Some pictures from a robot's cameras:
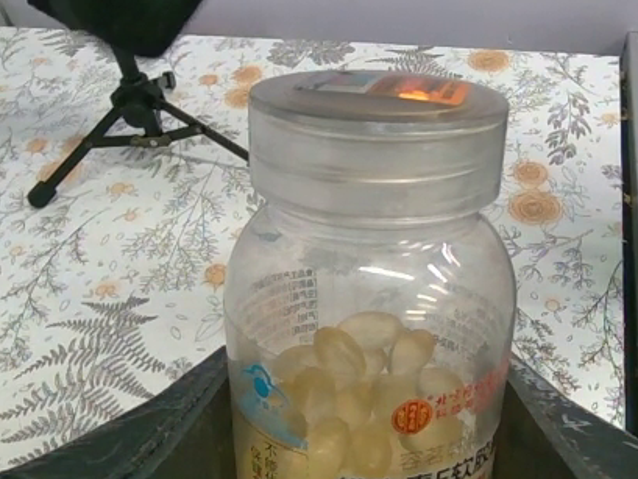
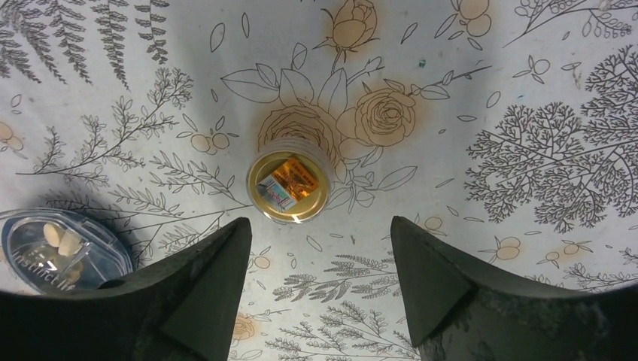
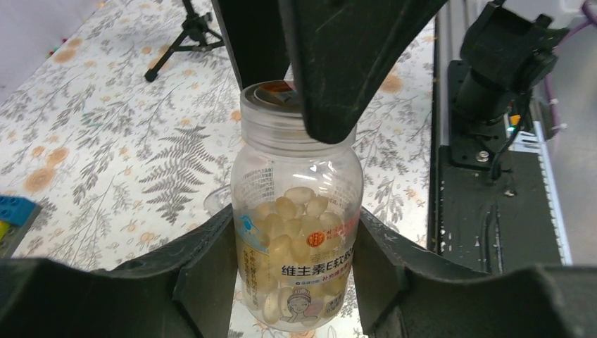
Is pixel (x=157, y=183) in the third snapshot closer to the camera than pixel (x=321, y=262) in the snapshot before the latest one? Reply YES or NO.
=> NO
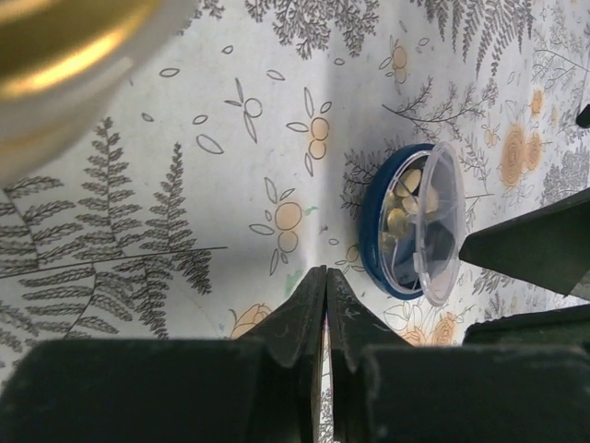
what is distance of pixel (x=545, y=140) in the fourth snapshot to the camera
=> 32.1 cm
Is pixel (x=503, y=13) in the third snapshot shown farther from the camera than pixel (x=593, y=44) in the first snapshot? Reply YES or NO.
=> NO
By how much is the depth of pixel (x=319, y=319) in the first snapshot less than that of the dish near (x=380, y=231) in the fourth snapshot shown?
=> 7.3 cm
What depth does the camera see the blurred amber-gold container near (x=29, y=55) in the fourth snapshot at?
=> 9.7 cm
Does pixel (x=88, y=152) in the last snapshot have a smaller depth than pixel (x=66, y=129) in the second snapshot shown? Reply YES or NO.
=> YES
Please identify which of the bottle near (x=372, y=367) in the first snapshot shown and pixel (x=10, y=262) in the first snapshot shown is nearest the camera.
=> The bottle near (x=372, y=367) in the first snapshot shown
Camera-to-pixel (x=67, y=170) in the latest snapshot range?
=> 10.6 cm
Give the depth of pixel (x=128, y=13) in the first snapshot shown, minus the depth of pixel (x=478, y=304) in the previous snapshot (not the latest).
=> 3.8 cm
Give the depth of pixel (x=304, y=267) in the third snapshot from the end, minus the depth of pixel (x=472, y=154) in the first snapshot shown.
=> 9.8 cm
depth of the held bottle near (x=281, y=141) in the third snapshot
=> 9.0 cm
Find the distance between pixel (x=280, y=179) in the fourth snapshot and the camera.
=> 14.9 cm
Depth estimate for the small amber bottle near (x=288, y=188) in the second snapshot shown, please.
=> 14.6 cm
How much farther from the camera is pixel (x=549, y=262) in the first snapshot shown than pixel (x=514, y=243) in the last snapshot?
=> 29.4 cm
